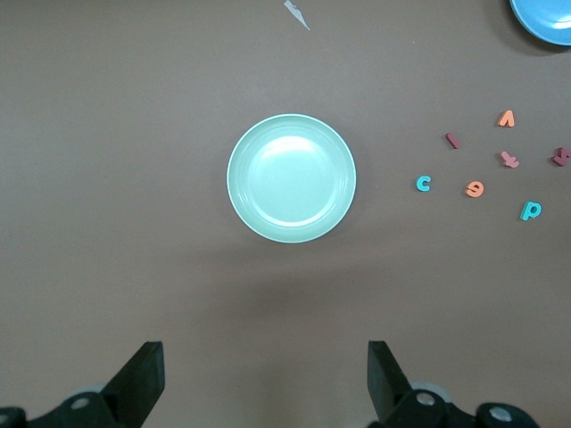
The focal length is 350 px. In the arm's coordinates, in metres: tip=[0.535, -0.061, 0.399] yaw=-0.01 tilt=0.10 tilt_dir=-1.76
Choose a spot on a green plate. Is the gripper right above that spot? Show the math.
Green plate: pixel (292, 176)
Where the gripper would land: (286, 210)
Gap right in the image ~ 0.009 m
Gap up in the image ~ 0.053 m
Image right, in the arm's axes = (cos(yaw), sin(yaw)) = (cos(-0.01), sin(-0.01)) = (1.000, -0.010)
Image up, in the arm's axes = (-sin(yaw), cos(yaw)) = (0.010, 1.000)
Move = gap right * image right + gap up * image up = 0.009 * (1.000, -0.010) + 0.053 * (0.010, 1.000) = (0.010, 0.053) m
Target = tip + move = (0.535, -0.061) + (0.010, 0.053) = (0.545, -0.008) m
Length of the move = sqrt(0.010**2 + 0.053**2) = 0.054 m
Lined up (within 0.02 m)? 0.054 >= 0.02, so no
